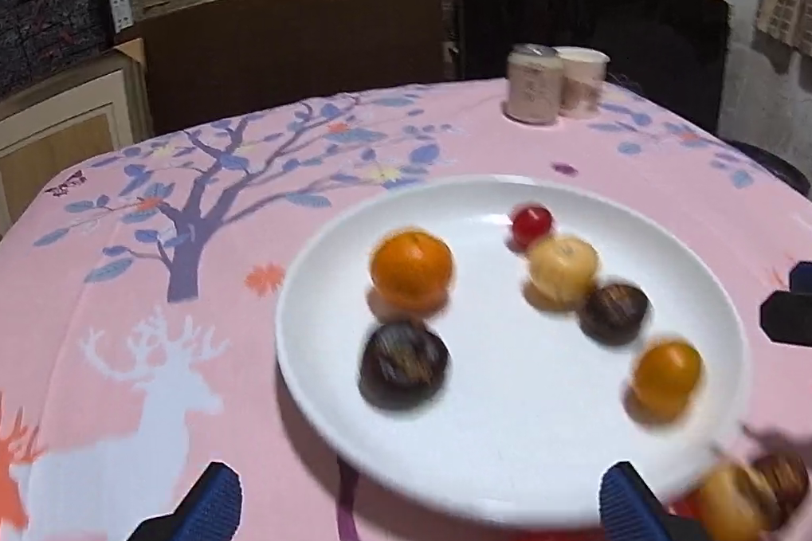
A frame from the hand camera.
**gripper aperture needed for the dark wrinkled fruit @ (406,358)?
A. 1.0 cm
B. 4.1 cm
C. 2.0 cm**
B

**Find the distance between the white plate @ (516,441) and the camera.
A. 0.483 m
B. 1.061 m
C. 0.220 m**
C

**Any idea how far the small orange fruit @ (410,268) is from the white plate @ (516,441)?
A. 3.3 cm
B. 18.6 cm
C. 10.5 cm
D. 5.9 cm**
C

